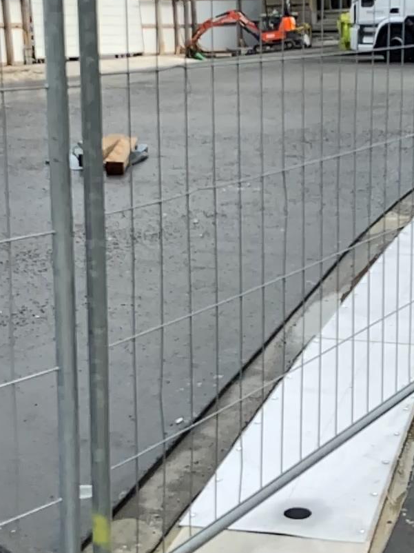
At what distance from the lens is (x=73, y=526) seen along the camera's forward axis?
246 cm

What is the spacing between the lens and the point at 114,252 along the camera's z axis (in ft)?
7.82

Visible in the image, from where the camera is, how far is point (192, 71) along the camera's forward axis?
2.56 metres

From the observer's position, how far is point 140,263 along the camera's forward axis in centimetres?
250

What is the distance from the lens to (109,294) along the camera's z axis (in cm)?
237

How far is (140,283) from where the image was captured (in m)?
2.51

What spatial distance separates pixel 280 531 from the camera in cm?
314
